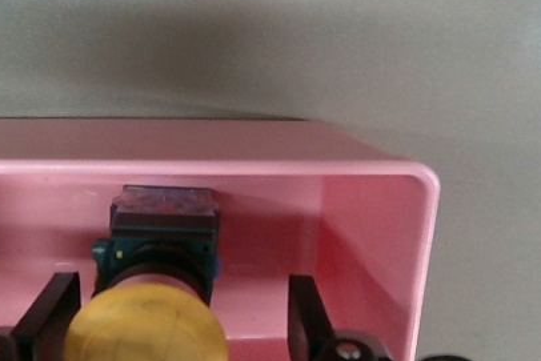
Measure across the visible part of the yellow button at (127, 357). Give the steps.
Real size ~ 3.7 cm
Edge pixels: (64, 357), (227, 357)
Size in the image = 227 - 64 = 163 px
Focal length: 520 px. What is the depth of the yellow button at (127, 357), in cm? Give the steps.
Distance from the camera = focal length * real size / size in the image = 520 * 3.7 / 163 = 11.8 cm
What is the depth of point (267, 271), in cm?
20.3
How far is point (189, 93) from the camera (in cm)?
18.7
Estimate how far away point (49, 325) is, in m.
0.130
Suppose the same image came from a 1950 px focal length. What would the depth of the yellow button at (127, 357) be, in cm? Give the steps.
Distance from the camera = focal length * real size / size in the image = 1950 * 3.7 / 163 = 44.3 cm
